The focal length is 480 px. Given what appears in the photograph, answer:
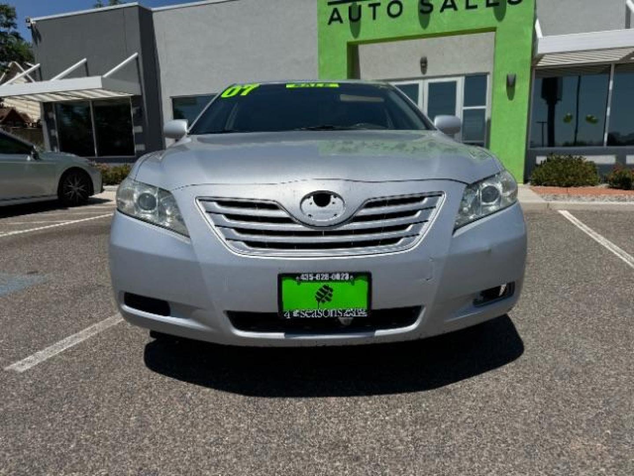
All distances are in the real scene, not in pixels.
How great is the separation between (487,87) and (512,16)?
2.06 m

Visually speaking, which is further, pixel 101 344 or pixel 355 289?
pixel 101 344

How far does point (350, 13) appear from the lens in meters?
11.2

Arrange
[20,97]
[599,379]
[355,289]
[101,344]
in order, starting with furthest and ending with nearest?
1. [20,97]
2. [101,344]
3. [599,379]
4. [355,289]

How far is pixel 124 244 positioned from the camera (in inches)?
83.4

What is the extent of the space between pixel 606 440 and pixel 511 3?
34.5ft

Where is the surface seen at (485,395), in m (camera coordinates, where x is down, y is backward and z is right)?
(0.71, -2.15, 0.76)

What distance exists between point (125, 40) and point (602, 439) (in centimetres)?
1520

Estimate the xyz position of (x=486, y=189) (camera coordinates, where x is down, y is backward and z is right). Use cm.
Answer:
(-22, -219, 78)

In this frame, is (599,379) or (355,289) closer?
(355,289)

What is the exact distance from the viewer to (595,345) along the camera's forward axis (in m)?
2.64

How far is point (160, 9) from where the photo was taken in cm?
1385

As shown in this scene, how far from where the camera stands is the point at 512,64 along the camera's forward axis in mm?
10336

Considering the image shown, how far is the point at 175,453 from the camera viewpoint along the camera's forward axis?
1802 millimetres

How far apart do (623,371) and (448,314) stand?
3.42 ft

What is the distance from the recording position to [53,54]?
14930 mm

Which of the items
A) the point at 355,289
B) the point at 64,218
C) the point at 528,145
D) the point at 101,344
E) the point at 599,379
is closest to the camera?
the point at 355,289

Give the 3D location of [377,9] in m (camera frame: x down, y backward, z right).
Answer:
(-5.27, -11.05, 1.40)

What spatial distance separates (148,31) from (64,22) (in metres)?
2.97

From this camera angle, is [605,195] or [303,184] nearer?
[303,184]

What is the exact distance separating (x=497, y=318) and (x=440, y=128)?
53.1 inches

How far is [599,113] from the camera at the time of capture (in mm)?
11180

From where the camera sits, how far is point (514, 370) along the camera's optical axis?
7.81 feet
